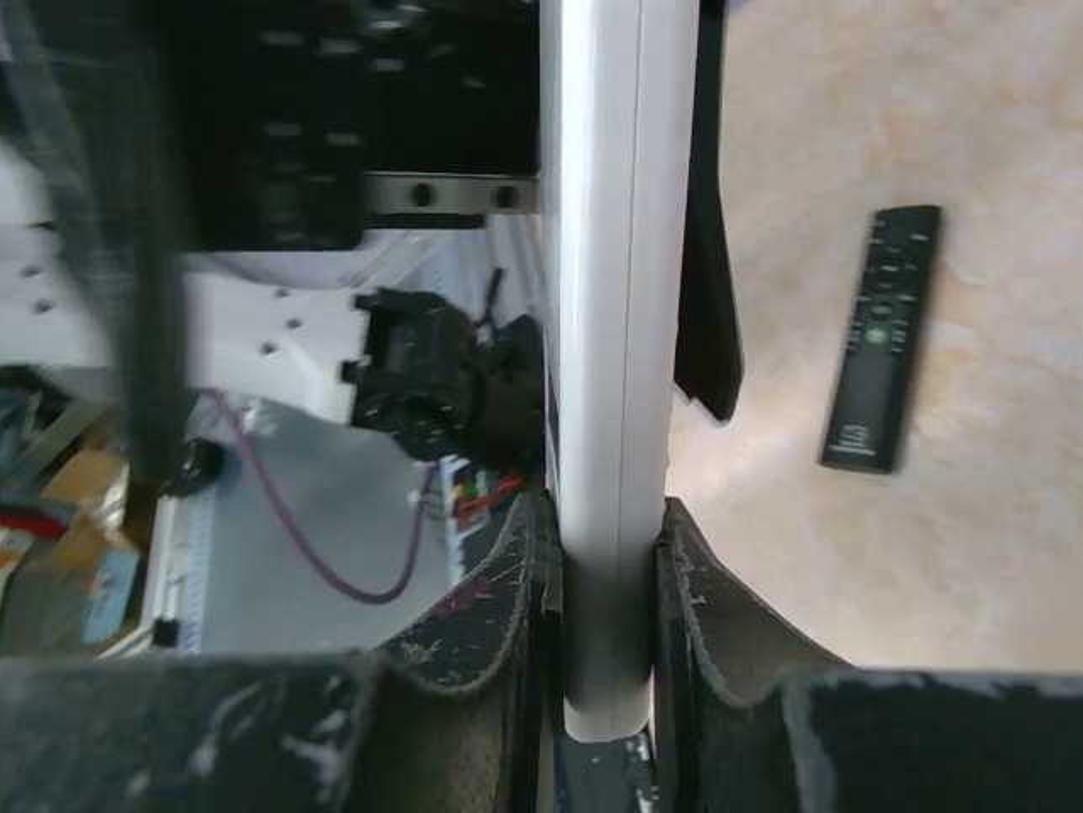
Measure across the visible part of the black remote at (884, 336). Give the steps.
Real span ≈ 3.5 cm
Opposite edges: (849, 329), (915, 343)
Apparent span = √((915 - 849)² + (343 - 329)²) = 67 px
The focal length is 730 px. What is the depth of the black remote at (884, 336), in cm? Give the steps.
Distance = focal length · real span / apparent span = 730 · 3.5 / 67 = 38.1 cm
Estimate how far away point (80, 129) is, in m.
0.098
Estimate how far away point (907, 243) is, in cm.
39.5
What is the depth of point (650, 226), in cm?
9.7
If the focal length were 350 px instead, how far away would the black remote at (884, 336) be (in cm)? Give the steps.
Distance = focal length · real span / apparent span = 350 · 3.5 / 67 = 18.3 cm
